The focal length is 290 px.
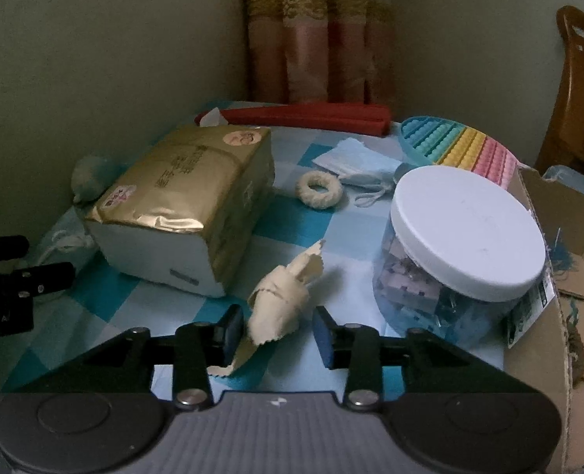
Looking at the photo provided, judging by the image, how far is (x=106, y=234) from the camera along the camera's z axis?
15.6 cm

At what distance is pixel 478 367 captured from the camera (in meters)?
0.07

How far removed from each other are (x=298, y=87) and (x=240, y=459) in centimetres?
52.6

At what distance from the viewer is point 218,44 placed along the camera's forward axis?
1.397 feet

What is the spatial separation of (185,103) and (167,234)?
35.2 cm

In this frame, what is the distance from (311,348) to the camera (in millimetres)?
153

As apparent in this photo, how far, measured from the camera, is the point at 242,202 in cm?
18.9

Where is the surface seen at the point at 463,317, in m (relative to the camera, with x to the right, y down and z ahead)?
(0.087, 0.040, 0.125)

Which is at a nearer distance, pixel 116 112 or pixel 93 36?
pixel 93 36

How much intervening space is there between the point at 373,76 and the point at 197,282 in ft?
2.22

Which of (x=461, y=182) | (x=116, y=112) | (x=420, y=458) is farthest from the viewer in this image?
(x=116, y=112)

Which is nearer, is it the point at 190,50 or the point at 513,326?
the point at 513,326

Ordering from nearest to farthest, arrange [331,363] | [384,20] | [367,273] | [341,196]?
[331,363], [367,273], [341,196], [384,20]

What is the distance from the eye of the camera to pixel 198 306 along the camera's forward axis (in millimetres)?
173

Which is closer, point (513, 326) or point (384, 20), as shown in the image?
point (513, 326)

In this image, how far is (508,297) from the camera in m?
0.11

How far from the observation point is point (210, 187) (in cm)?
16.2

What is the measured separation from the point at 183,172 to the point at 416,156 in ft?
0.84

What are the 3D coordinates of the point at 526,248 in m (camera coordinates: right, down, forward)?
(0.122, 0.005, 0.115)

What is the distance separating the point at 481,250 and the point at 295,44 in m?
0.45

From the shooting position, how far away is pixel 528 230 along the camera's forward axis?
123 mm

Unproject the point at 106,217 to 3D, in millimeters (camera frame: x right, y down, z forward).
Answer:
(-111, -12, 149)

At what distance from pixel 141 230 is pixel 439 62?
1055 millimetres
